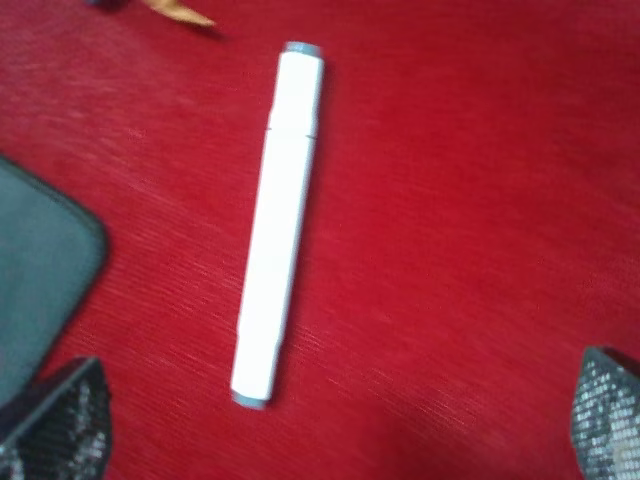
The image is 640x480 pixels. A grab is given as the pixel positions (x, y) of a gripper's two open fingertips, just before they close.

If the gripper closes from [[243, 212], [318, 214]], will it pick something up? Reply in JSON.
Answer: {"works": true}

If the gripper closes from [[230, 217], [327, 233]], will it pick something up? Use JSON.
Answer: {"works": true}

